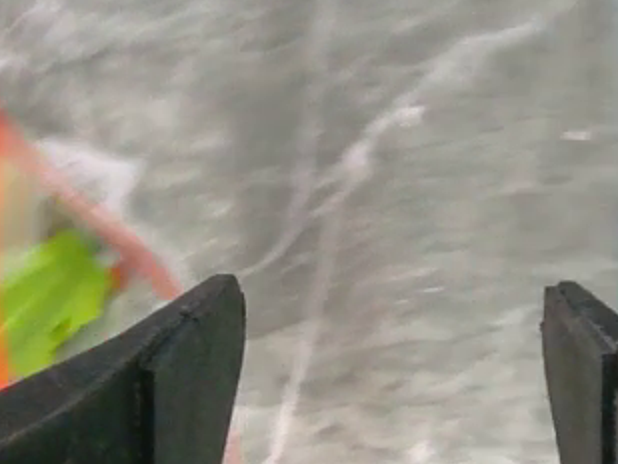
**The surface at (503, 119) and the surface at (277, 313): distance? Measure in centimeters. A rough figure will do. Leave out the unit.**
14

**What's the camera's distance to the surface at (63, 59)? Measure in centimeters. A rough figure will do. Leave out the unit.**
44

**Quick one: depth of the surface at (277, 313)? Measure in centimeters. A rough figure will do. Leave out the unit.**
39

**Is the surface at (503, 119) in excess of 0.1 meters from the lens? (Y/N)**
Y

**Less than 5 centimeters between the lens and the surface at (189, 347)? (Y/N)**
N

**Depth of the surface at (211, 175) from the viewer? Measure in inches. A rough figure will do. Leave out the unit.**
16

